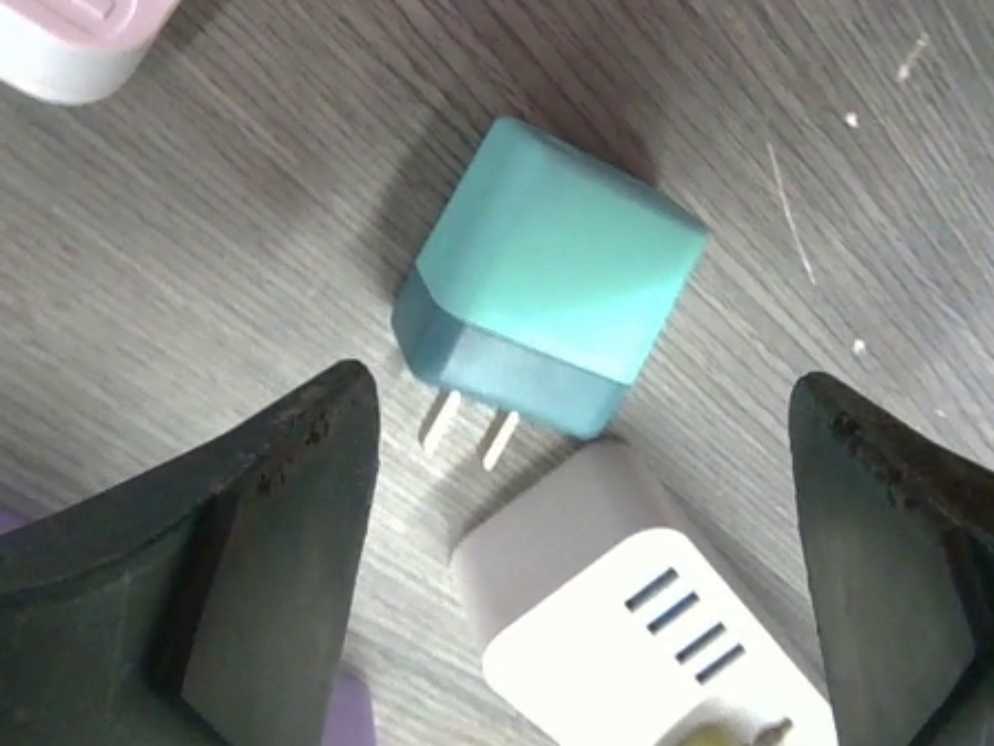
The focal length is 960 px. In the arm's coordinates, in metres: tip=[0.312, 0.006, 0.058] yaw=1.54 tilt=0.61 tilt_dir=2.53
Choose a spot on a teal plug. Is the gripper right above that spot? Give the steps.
Teal plug: at (558, 255)
Spot straight below the gripper: (544, 342)
Offset right in the image ≈ 0.004 m
Offset up in the image ≈ 0.015 m
Image right, in the arm's axes = (cos(yaw), sin(yaw)) = (cos(1.54), sin(1.54)) = (0.031, 1.000)
Image up, in the arm's axes = (-sin(yaw), cos(yaw)) = (-1.000, 0.031)
Move = offset right · image right + offset up · image up = 0.004 · (0.031, 1.000) + 0.015 · (-1.000, 0.031) = (-0.015, 0.004) m
Goal = tip + move = (0.312, 0.006) + (-0.015, 0.004) = (0.297, 0.010) m
Length of the move = √((-0.015)² + 0.004²) = 0.016 m
Lined up (within 0.02 m)? 0.016 < 0.02, so yes
